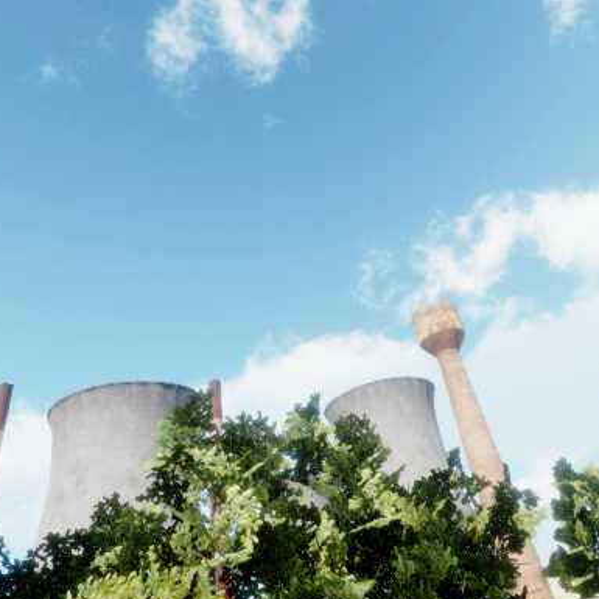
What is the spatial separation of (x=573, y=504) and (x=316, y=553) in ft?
49.8

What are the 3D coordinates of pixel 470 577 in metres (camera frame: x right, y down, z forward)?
(7.09, 11.14, 20.44)

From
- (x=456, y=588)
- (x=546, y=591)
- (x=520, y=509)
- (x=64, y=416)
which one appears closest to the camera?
(x=456, y=588)

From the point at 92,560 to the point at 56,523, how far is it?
64.2 m

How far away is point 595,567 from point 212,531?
1845 cm

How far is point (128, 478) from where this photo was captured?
3139 inches

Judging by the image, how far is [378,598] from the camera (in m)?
15.8

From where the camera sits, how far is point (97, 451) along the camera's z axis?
3222 inches

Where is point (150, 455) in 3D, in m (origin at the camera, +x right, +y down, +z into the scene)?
(-21.37, 23.02, 82.72)

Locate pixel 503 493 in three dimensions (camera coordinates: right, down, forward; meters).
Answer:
(8.66, 8.07, 20.59)

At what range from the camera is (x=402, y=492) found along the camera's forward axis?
23.3m

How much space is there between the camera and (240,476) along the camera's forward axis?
12.5 m

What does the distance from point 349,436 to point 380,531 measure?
118 inches

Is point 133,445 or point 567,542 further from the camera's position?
point 133,445

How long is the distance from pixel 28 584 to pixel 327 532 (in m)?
6.82

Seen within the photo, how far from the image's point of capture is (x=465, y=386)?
70594mm

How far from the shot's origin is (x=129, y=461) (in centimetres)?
8116

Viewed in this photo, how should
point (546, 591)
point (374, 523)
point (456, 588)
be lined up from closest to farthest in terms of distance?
point (374, 523) → point (456, 588) → point (546, 591)

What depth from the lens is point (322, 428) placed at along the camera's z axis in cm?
1792

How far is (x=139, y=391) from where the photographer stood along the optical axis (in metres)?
86.1

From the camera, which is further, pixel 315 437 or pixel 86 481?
pixel 86 481

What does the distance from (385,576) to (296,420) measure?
18.0 ft

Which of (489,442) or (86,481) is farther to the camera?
(86,481)
